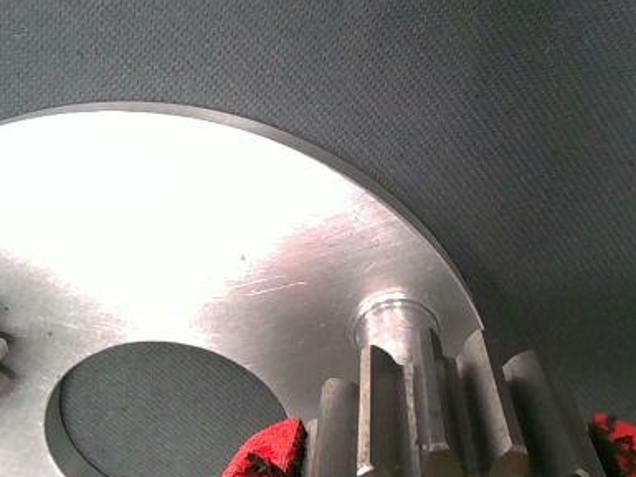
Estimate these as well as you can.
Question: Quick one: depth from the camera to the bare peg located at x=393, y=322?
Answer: roughly 11.6 cm

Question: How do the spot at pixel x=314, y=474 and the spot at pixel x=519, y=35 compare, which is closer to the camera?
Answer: the spot at pixel x=314, y=474

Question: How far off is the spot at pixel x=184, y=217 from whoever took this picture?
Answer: roughly 11.5 cm

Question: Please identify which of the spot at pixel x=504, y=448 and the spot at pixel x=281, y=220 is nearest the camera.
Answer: the spot at pixel x=504, y=448

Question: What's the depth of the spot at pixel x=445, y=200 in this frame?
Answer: roughly 11.9 cm

